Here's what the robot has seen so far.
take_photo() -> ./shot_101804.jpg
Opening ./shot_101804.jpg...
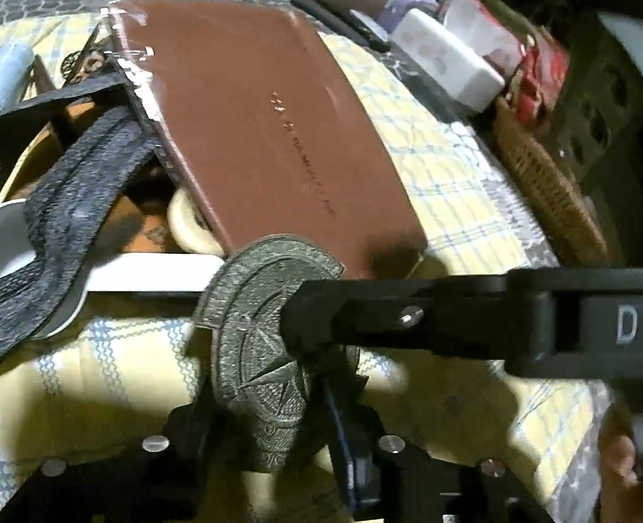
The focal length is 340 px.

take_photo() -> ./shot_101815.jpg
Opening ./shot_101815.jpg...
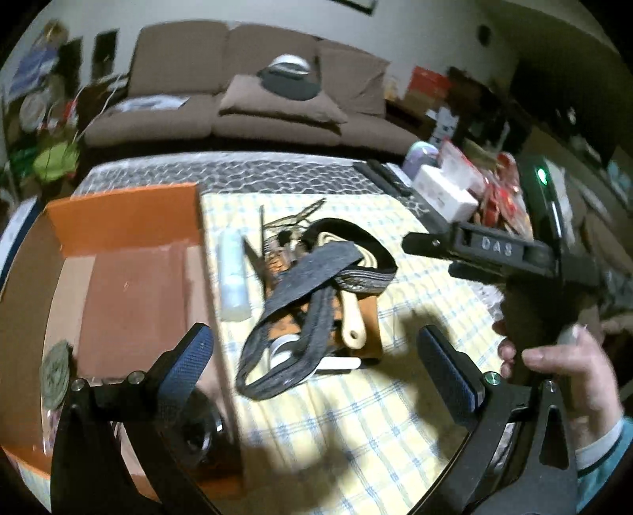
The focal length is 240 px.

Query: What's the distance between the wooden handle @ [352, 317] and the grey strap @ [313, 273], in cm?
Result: 6.1 centimetres
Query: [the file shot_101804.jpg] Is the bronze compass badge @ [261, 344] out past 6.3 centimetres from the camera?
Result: Yes
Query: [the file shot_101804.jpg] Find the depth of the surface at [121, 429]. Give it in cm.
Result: 9.7 centimetres
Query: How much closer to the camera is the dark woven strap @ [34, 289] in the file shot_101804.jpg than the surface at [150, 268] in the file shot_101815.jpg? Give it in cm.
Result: 17.5 centimetres
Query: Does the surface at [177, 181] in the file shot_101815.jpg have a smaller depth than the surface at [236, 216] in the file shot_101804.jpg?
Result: No
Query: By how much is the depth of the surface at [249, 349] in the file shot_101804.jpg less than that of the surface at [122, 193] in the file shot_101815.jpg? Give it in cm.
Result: 10.5 centimetres
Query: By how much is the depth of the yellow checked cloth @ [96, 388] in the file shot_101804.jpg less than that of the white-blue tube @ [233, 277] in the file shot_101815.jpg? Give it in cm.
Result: 15.7 centimetres
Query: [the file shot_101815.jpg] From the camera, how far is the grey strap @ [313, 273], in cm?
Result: 25.5 centimetres
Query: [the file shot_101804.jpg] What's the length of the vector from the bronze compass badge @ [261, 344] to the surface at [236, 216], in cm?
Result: 4.7 centimetres
